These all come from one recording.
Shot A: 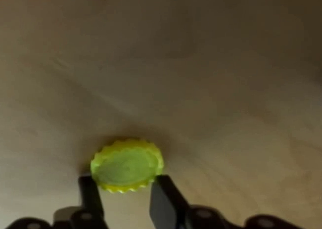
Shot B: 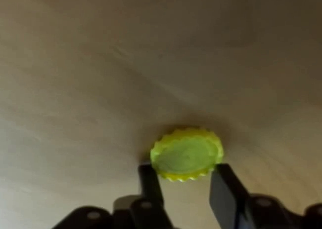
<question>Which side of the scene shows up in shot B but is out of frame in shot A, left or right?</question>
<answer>left</answer>
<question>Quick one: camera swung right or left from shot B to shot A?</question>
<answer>right</answer>
